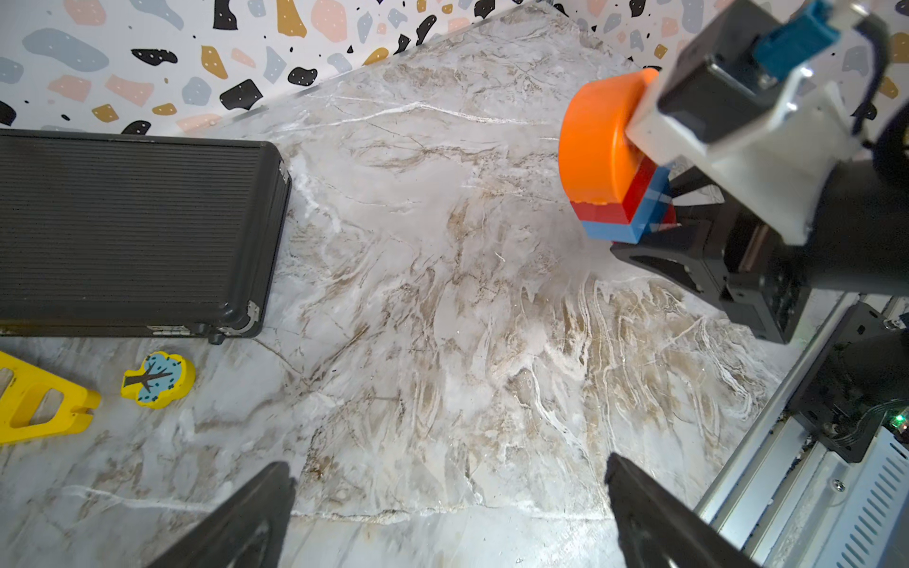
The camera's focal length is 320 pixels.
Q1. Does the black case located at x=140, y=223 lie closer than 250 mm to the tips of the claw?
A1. no

